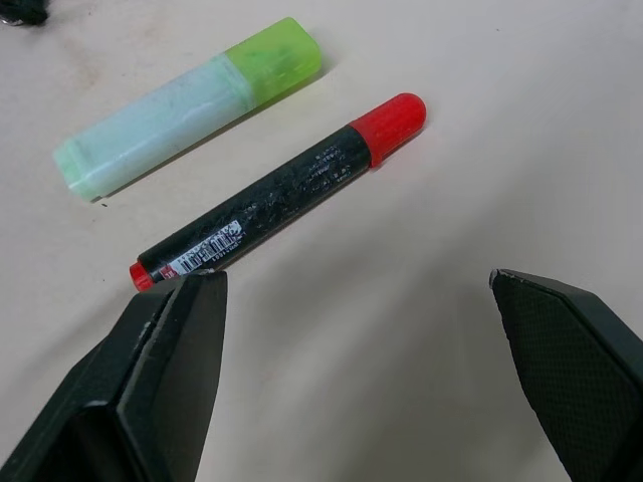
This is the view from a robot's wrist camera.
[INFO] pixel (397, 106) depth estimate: 0.140 m.
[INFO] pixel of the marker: (282, 185)
